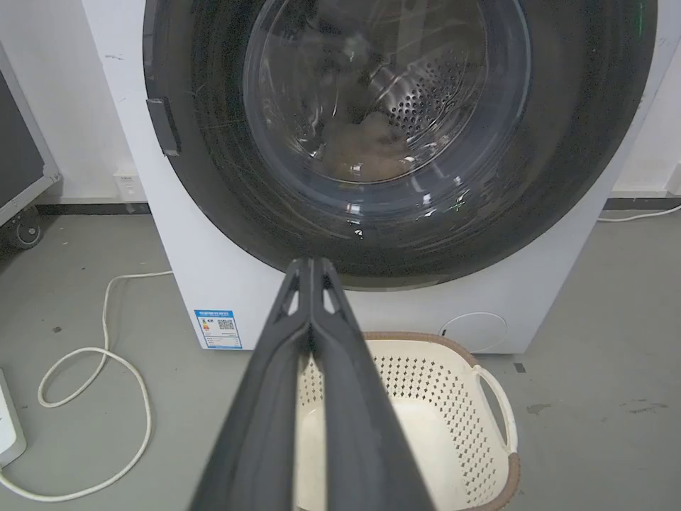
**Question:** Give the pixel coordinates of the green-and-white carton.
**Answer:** There isn't a green-and-white carton in this view.

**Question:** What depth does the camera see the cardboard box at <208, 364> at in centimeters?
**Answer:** I can't tell, because I don't see any cardboard box.

**Question:** Give a pixel on the perforated drum, and its distance along the optical axis in centimeters.
**Answer:** <425, 99>, 41.4 cm

